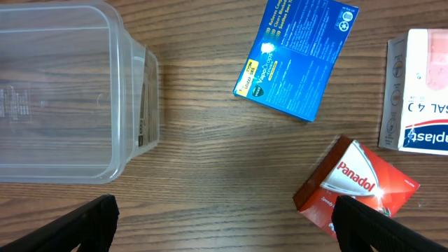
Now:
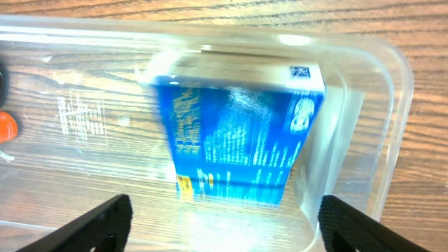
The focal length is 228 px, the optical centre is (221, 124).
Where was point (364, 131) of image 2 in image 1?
[206, 91]
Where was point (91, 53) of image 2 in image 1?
[23, 57]
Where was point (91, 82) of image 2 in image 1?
[22, 77]
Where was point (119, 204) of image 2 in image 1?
on the gripper
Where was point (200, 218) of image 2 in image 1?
hidden
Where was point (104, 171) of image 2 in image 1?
[30, 144]
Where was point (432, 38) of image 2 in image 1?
[232, 23]
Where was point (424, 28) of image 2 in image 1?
[226, 17]
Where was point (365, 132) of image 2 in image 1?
[207, 91]
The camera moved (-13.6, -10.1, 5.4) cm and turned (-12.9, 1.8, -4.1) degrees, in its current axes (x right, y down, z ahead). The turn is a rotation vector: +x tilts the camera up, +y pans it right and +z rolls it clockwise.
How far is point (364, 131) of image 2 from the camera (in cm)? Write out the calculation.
Same point in image 1: (206, 91)
Lens distortion: small
Without the rotation = (206, 91) rotated by (12.9, -1.8, 4.1) degrees = (202, 34)
Shift in x = 202 − 364 = -162 px
Pixels from centre = 202 − 221 = -19 px
Depth = (focal length × move right − pixels from centre × move ahead) / shift = (228 × (-13.6) − (-19) × 5.4) / (-162) = (-3100.8 − (-102.6)) / (-162) = -2998.2 / (-162) = 18.5 cm
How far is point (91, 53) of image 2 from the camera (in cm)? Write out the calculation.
Same point in image 1: (23, 57)
Lens distortion: small
Without the rotation = (23, 57) rotated by (12.9, -1.8, 4.1) degrees = (-5, -24)
Shift in x = -5 − 91 = -96 px
Pixels from centre = -5 − 221 = -226 px
Depth = (focal length × move right − pixels from centre × move ahead) / shift = (228 × (-13.6) − (-226) × 5.4) / (-96) = (-3100.8 − (-1220.4)) / (-96) = -1880.4 / (-96) = 19.6 cm
